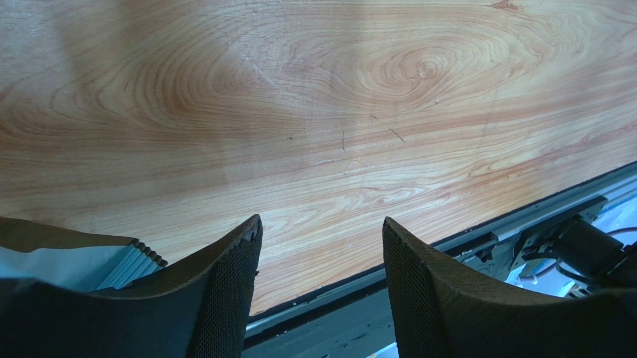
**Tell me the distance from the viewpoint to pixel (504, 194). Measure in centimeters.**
approximately 32.5cm

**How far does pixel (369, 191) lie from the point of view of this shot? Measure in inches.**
approximately 8.6in

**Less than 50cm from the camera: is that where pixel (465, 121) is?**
yes

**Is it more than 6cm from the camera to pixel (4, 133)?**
yes

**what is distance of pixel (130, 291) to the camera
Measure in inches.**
approximately 2.5in

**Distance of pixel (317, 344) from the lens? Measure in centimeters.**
approximately 29.8cm

